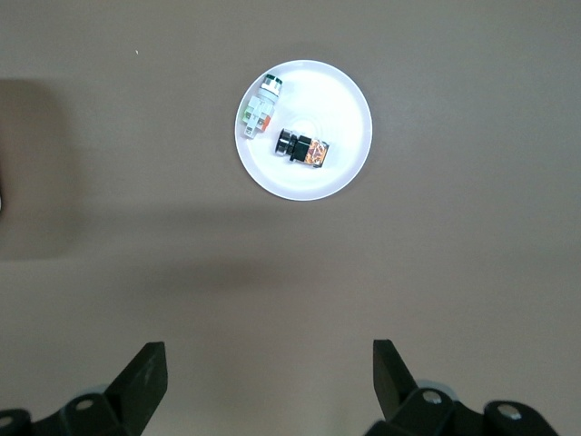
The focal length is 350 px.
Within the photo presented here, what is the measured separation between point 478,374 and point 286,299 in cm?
32.3

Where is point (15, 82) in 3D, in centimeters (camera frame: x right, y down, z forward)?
(-38.3, -19.0, 48.2)

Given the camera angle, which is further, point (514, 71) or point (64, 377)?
point (64, 377)

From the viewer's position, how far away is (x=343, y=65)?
1.548ft

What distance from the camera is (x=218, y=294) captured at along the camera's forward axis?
1.733 feet

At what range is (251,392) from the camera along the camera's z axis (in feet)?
1.817

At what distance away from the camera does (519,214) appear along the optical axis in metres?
0.499

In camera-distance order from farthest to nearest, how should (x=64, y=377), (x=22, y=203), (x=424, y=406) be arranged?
(x=64, y=377) > (x=22, y=203) > (x=424, y=406)

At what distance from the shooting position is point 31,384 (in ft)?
1.830

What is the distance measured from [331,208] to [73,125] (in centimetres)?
38.4

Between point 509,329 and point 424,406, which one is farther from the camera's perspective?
point 509,329

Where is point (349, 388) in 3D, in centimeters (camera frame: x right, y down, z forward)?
(9.0, 26.5, 54.9)

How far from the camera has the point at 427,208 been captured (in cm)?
50.1

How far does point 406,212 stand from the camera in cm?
50.2

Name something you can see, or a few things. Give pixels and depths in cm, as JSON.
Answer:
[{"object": "pink plate", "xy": [311, 100], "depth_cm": 47.7}]

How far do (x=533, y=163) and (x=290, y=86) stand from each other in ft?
1.162

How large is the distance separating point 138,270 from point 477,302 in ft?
1.670

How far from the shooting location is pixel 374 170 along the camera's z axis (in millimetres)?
494
